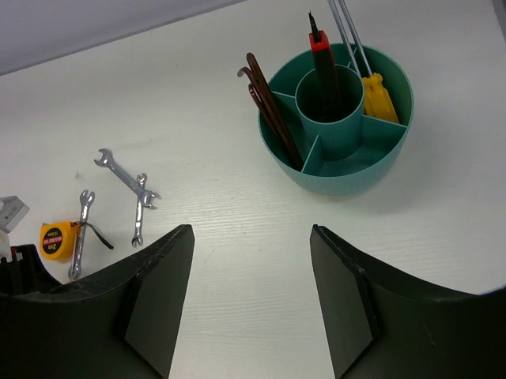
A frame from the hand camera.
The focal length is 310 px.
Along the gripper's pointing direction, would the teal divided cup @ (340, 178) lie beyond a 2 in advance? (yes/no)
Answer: Yes
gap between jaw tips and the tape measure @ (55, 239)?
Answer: About 16.8 in
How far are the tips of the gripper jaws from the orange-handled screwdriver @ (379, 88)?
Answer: About 9.6 in
